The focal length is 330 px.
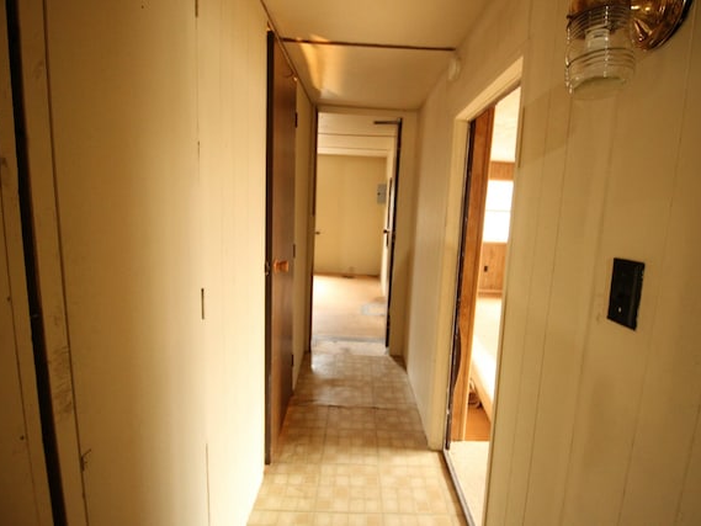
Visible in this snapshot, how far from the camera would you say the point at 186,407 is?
3.29 ft

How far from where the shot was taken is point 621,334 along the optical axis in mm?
635

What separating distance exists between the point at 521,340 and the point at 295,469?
1.53 m

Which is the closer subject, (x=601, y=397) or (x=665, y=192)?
(x=665, y=192)

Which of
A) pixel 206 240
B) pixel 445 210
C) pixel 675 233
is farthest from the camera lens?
pixel 445 210

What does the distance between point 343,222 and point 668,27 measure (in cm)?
670

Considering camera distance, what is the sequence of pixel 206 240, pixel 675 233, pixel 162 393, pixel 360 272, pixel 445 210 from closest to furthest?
pixel 675 233
pixel 162 393
pixel 206 240
pixel 445 210
pixel 360 272

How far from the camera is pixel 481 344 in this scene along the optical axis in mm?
3114

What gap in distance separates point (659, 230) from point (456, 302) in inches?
57.6

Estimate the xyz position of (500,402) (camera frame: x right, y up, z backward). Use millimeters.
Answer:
(557, -514, -1206)

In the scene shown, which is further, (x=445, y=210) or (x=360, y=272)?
(x=360, y=272)

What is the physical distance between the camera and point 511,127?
10.5ft

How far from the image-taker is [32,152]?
0.52 meters

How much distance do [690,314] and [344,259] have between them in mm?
6871

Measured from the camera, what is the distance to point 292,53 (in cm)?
210

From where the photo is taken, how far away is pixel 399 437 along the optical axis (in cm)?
221

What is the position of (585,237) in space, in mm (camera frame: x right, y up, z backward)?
(550, 60, -753)

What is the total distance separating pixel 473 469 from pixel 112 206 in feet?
7.12

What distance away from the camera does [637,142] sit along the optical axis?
24.0 inches

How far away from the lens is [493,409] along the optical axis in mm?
1261

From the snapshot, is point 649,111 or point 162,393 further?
point 162,393

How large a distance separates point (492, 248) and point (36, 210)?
19.3 feet

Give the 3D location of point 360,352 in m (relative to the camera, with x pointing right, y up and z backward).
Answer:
(0.11, -0.94, -3.49)
